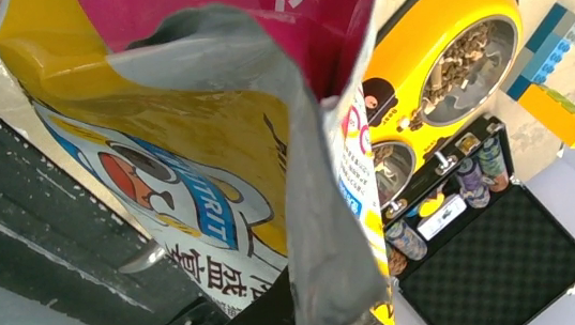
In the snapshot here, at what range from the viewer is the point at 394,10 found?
1.443ft

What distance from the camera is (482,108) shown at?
0.648m

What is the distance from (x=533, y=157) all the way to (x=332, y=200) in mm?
940

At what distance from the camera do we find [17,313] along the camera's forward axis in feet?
1.504

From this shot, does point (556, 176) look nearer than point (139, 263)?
No

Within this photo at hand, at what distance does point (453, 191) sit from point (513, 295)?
232 millimetres

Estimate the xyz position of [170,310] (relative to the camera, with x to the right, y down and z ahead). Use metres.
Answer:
(-0.144, 0.186, 0.585)

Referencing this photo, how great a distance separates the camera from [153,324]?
1.914 feet

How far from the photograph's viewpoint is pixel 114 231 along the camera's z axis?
0.455 m

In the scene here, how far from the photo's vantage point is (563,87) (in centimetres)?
73.7

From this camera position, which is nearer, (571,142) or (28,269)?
(28,269)

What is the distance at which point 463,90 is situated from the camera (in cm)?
51.9

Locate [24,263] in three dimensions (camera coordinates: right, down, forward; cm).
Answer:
(-22.7, 8.9, 42.3)

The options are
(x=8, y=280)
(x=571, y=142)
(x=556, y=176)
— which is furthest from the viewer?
(x=556, y=176)

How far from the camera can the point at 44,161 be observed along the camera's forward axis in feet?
1.222

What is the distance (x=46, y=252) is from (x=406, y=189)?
0.454 metres

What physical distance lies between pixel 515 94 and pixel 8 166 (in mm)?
577

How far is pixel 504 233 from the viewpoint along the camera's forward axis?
2.598 feet

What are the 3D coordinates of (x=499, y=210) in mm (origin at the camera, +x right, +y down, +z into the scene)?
(390, 87, 802)

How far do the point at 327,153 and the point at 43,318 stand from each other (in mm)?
496

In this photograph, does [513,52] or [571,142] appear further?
[571,142]

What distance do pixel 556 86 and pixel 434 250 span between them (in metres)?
0.356

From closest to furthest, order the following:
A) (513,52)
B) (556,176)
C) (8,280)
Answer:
(8,280) < (513,52) < (556,176)
